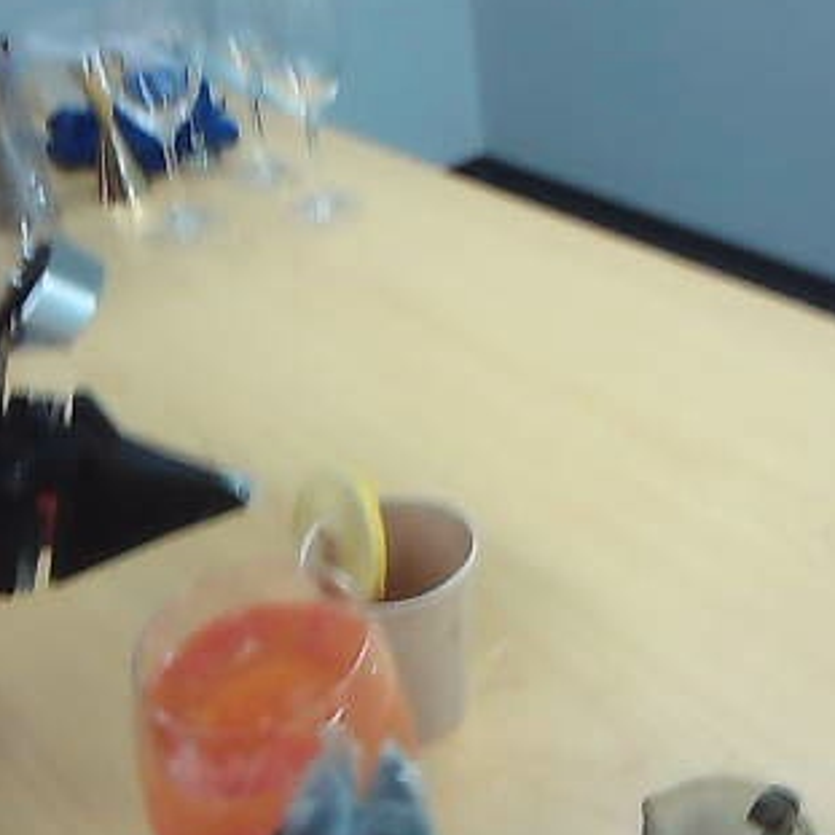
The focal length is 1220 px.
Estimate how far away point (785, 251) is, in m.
2.387
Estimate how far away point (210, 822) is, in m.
0.317
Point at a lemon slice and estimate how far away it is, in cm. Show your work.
Pixel: (342, 535)
Edge pixels: (299, 535), (385, 535)
Size in the image = 385 - 299 = 86 px
Real size ≈ 4.0 cm
Distance from the camera = focal length × real size / size in the image = 1220 × 4.0 / 86 = 56.7 cm
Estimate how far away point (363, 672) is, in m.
0.333
